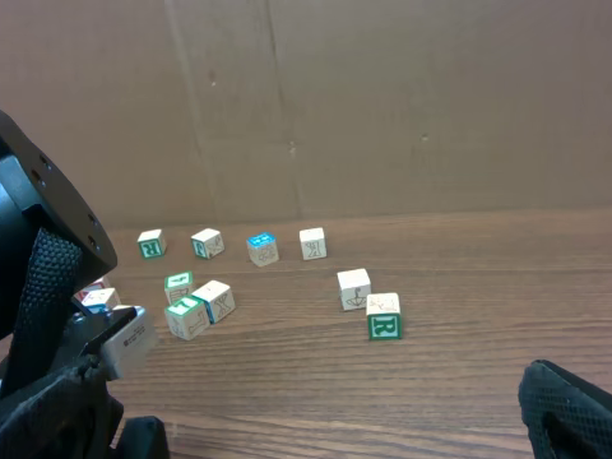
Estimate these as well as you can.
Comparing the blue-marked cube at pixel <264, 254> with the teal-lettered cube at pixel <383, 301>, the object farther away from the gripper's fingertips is the blue-marked cube.
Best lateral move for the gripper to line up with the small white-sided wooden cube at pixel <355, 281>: right.
